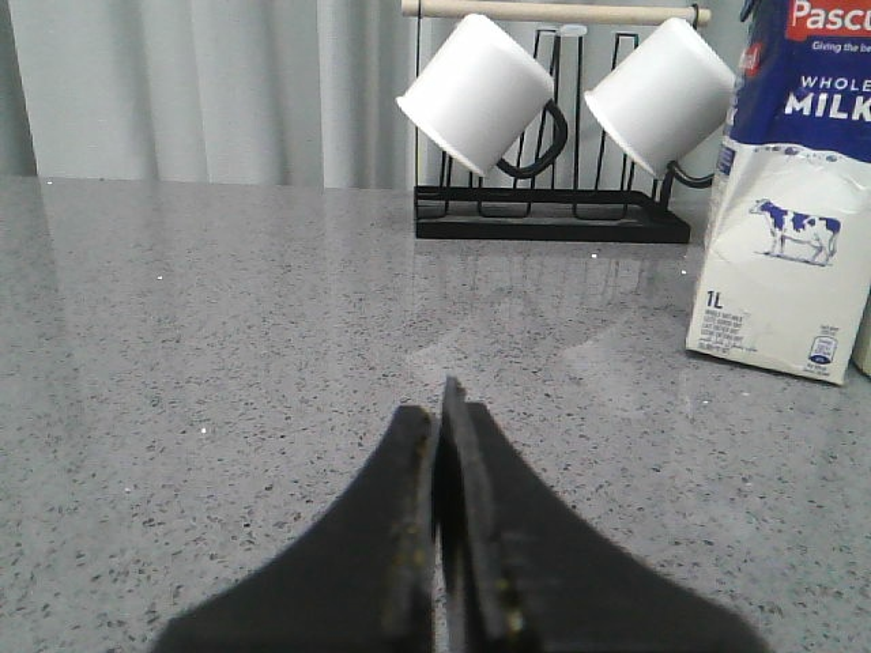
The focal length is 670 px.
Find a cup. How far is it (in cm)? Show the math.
Location: (663, 101)
Edges: (628, 56), (704, 140)
Apparent size = sqrt((704 - 628)^2 + (140 - 56)^2) = 113 px
Physical size: about 8.4 cm
Depth = focal length * physical size / apparent size = 670 * 8.4 / 113 = 49.8 cm
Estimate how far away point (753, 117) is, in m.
0.308
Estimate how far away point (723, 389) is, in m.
0.325
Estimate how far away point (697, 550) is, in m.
0.225
